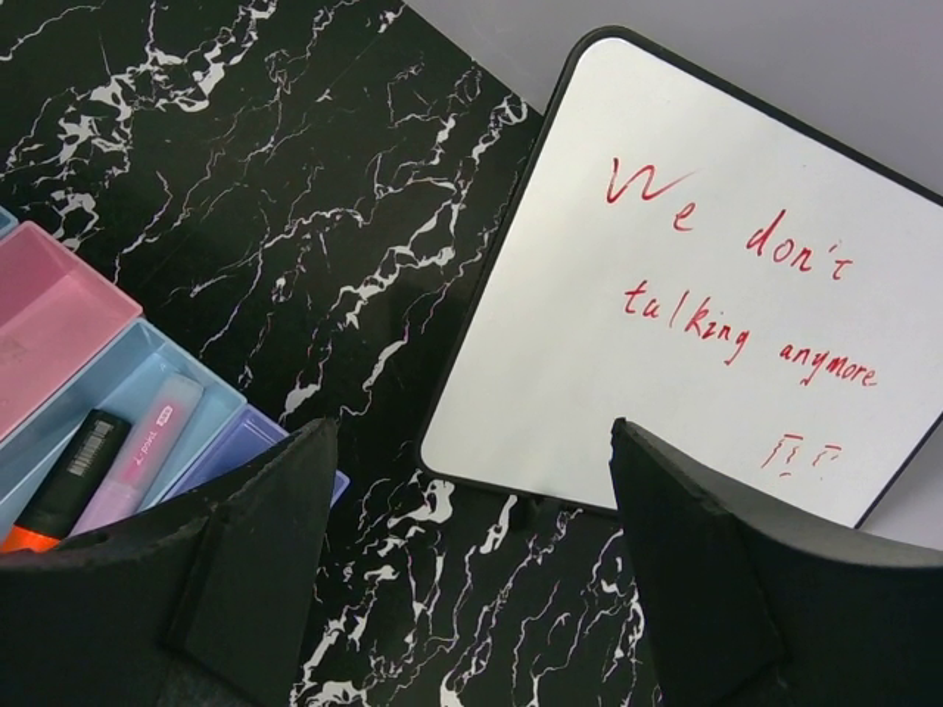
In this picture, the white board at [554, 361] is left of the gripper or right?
Right.
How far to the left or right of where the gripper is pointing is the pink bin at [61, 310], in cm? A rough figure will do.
26cm left.
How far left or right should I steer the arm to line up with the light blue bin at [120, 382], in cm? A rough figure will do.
22cm left.
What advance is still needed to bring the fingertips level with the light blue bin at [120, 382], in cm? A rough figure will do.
~14cm.
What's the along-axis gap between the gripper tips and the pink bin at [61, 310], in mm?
~174mm.
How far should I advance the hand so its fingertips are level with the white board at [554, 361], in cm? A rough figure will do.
~16cm.
